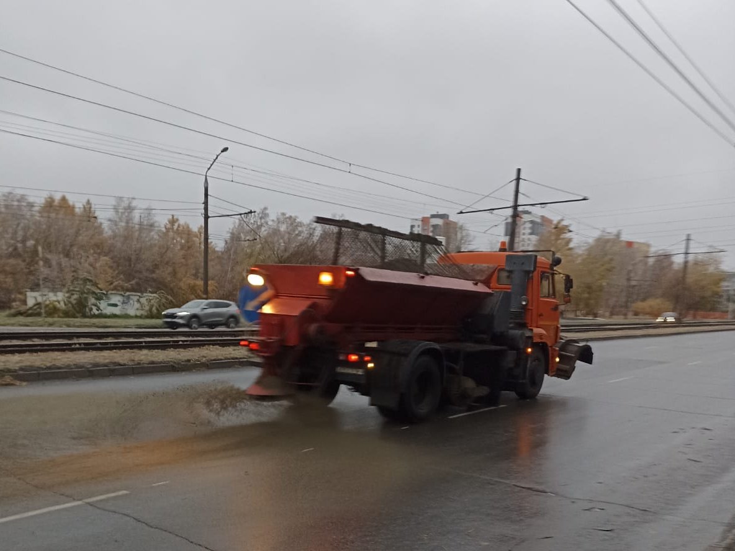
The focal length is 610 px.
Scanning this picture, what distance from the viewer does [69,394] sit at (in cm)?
1024

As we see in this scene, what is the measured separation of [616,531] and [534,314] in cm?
676

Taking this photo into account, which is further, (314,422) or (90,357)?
(90,357)

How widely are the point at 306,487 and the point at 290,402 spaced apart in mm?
3712

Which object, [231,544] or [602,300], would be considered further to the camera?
[602,300]

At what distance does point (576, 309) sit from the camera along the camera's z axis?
206ft

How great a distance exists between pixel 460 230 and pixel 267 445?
43326 millimetres

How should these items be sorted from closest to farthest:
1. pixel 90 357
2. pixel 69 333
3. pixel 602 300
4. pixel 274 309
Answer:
pixel 274 309
pixel 90 357
pixel 69 333
pixel 602 300

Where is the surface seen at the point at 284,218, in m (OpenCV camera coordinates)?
(-7.21, -4.90, 53.00)

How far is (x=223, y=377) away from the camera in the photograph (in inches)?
519

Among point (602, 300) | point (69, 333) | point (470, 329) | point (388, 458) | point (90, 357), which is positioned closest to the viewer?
point (388, 458)

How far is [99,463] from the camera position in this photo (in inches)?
253

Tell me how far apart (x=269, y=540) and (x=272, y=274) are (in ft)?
15.7

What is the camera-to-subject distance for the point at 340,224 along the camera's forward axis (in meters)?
8.67

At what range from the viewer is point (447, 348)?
31.4 ft

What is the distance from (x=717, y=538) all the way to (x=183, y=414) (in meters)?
6.64

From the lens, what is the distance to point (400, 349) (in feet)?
28.3

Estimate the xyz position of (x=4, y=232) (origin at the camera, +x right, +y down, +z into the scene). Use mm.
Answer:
(-31155, -3651, 52719)

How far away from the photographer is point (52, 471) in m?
6.06

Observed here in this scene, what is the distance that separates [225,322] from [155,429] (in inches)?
913

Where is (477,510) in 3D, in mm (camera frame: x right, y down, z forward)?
(977, 2082, 5441)

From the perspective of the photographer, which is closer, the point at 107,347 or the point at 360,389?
the point at 360,389

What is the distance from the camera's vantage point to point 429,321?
963 centimetres
